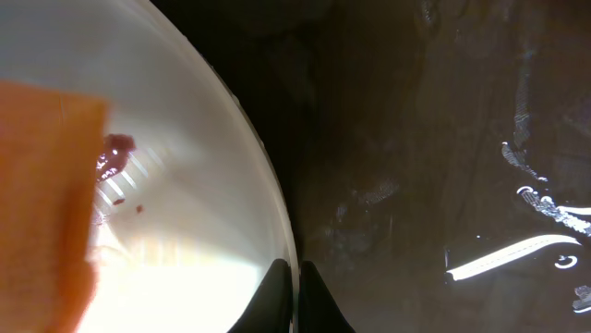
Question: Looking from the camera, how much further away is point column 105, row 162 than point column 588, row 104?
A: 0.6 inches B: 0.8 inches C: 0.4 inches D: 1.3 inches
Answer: D: 1.3 inches

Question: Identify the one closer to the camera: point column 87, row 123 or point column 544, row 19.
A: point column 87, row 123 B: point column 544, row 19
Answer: B: point column 544, row 19

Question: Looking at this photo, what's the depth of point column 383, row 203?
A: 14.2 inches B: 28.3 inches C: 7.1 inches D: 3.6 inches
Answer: D: 3.6 inches

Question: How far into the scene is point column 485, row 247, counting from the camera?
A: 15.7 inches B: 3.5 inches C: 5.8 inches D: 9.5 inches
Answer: B: 3.5 inches

